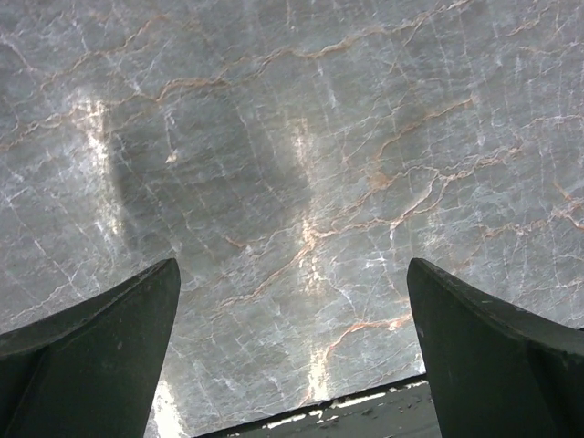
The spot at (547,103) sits 0.226 meters from the camera.
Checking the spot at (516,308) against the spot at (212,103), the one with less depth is the spot at (516,308).
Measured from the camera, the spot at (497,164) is 0.228 meters away.
